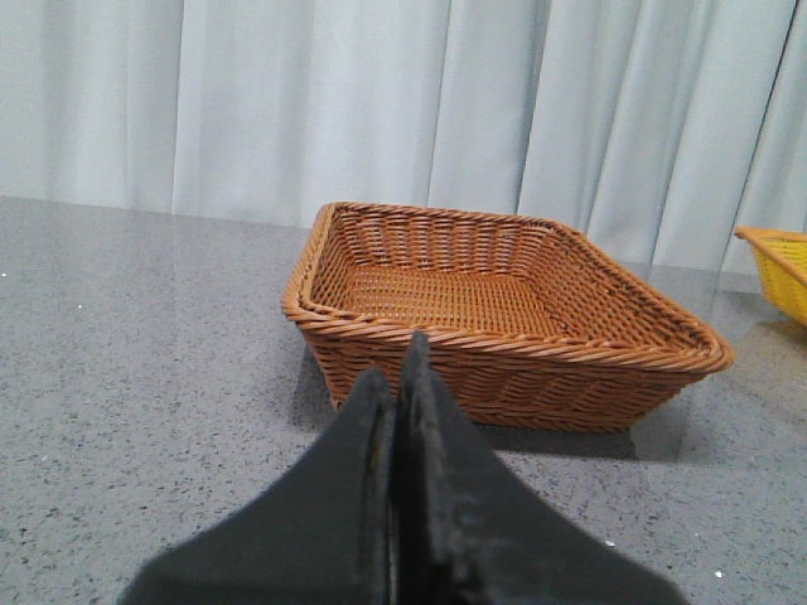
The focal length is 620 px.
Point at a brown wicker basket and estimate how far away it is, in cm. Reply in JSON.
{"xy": [513, 314], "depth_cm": 51.5}
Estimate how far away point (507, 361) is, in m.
0.305
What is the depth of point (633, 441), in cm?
35.6
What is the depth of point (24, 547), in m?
0.229
